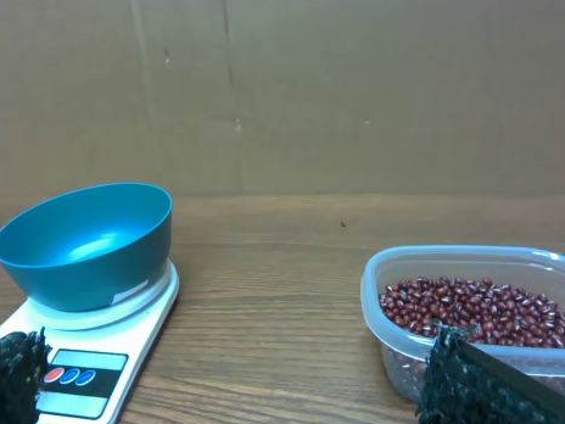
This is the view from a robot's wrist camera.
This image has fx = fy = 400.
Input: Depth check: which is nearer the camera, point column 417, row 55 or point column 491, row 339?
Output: point column 491, row 339
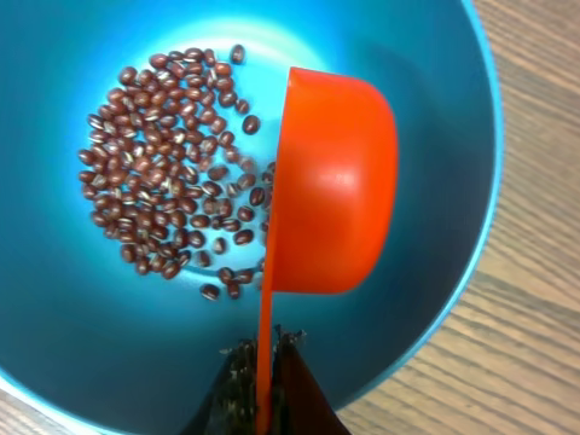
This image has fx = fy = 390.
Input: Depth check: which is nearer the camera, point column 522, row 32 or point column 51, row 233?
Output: point column 51, row 233
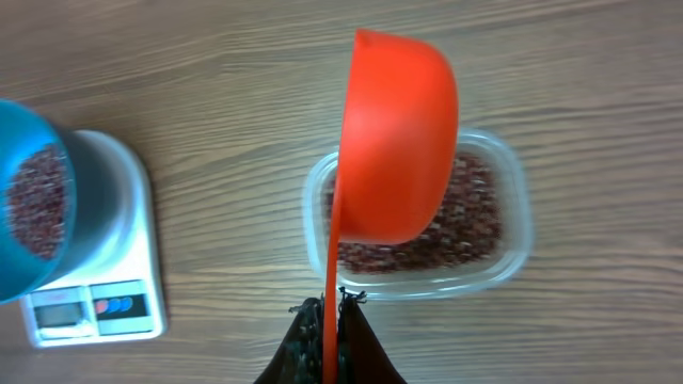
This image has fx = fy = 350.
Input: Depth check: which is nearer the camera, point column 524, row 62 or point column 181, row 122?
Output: point column 524, row 62
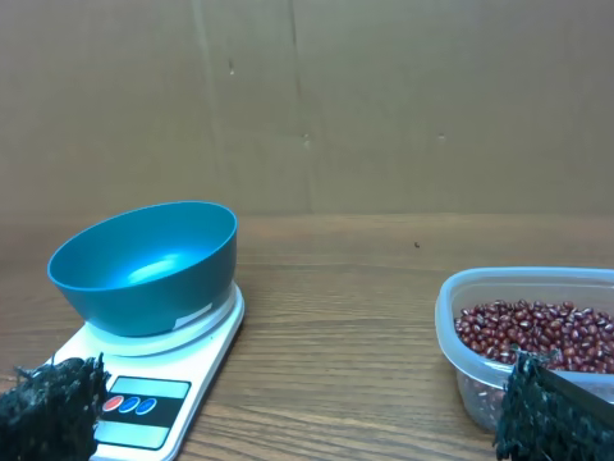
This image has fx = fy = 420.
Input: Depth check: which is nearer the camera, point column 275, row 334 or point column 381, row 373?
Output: point column 381, row 373
